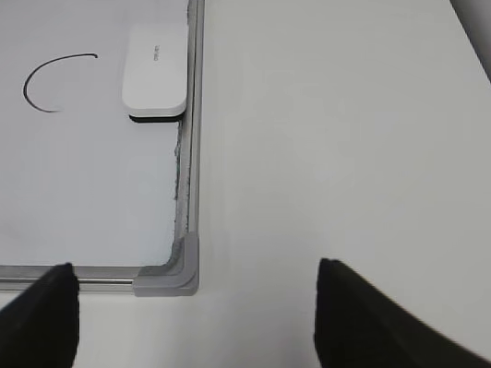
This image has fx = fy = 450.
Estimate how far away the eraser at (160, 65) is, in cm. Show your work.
Real size ≈ 6.2 cm
Opposite edges: (125, 65), (187, 66)
Size in pixels = √((187 - 125)² + (66 - 65)²) = 62 px
Depth = focal length · real size / size in pixels = 450 · 6.2 / 62 = 45.0 cm
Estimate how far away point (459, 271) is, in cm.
34.3
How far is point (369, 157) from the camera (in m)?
0.409
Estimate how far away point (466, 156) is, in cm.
40.6
